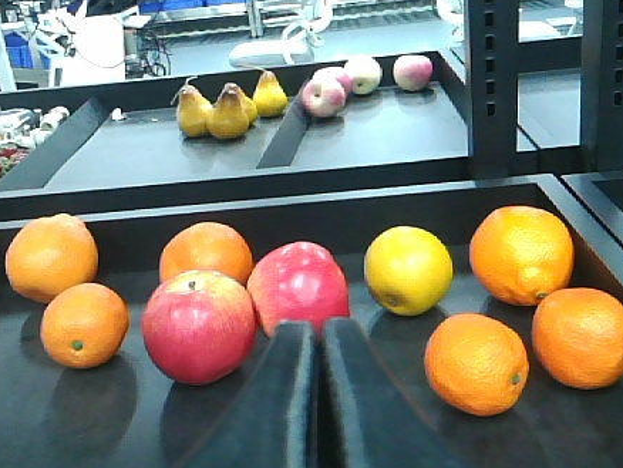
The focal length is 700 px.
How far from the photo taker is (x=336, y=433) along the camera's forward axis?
0.091 m

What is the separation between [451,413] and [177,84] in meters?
1.154

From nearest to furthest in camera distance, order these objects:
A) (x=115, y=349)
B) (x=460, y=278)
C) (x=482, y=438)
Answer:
(x=482, y=438)
(x=115, y=349)
(x=460, y=278)

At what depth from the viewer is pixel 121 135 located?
1398 mm

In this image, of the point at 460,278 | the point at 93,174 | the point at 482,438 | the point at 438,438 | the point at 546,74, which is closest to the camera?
the point at 438,438

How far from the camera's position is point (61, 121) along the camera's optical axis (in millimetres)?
1476

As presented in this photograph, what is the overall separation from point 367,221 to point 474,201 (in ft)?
0.394

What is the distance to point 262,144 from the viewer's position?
4.085ft

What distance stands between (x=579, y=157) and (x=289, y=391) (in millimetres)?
834

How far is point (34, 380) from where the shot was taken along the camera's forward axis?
655 millimetres

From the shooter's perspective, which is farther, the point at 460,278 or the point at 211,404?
the point at 460,278

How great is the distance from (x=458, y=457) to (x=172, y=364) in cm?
53.1

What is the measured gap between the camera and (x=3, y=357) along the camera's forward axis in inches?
27.47

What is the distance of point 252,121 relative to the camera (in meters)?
1.327

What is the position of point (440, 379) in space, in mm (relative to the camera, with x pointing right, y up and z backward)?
(94, -106, -526)

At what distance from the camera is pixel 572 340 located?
1.728 ft

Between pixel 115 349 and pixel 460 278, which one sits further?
pixel 460 278

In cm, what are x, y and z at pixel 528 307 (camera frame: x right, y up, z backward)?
(20.2, -6.9, -66.4)

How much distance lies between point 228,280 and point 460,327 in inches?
7.93

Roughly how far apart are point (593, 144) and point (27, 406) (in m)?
0.634

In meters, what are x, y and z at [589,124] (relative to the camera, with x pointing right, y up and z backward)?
(0.315, 0.124, -0.801)

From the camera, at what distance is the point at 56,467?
544 millimetres

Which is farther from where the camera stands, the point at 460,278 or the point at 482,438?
the point at 460,278
